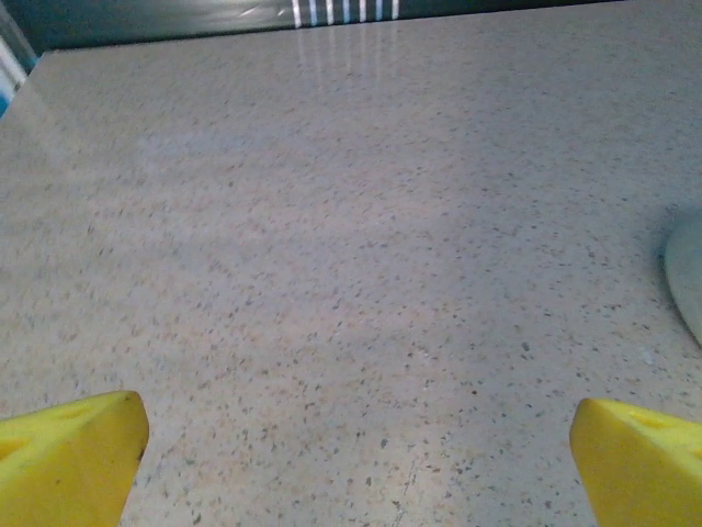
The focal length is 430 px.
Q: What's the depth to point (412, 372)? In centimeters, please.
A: Around 23.0 cm.
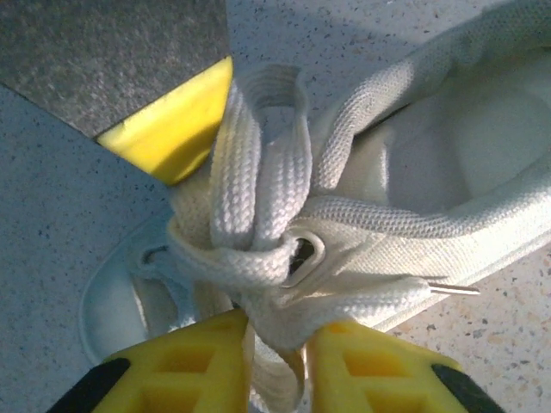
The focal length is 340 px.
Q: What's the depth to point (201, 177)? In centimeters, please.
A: Around 9.4 cm.
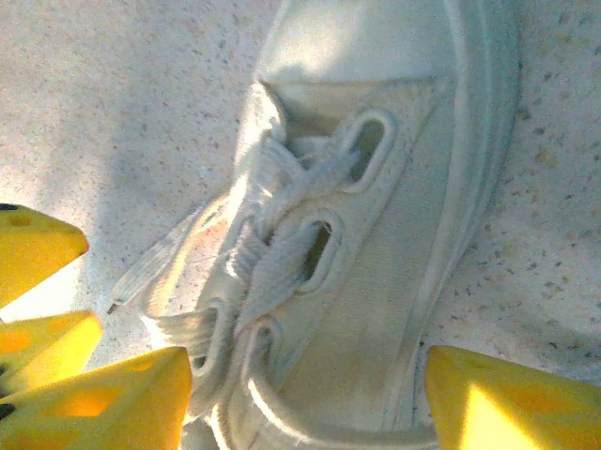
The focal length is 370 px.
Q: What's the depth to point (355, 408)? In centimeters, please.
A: Around 11.2 cm.
